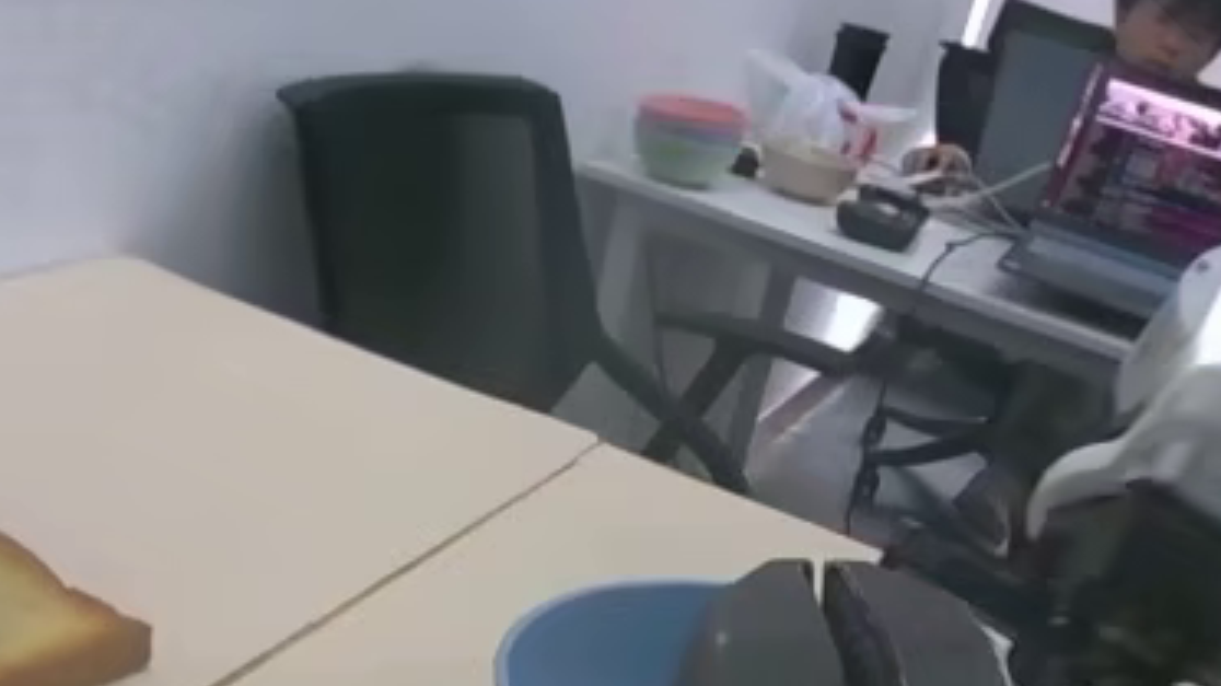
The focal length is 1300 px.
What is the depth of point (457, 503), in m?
0.683
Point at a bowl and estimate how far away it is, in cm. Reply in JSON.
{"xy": [809, 175], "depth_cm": 146.6}
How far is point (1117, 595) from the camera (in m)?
0.312
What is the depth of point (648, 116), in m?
1.350
